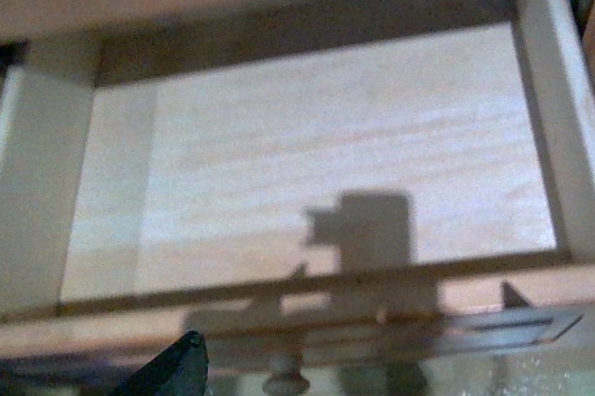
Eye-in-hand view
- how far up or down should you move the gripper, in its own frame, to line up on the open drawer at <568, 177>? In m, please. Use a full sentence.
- The TCP, moving up or down in the gripper's frame to center on the open drawer at <568, 177>, needs to go 0.048 m down.
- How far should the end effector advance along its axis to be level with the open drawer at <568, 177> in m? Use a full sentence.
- Projected onto the approach axis, the distance from the fingertips to the open drawer at <568, 177> comes to 0.194 m.
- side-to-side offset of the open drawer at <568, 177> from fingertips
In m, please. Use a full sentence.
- Seen from the wrist camera, the open drawer at <568, 177> is offset from the fingertips by 0.103 m right.
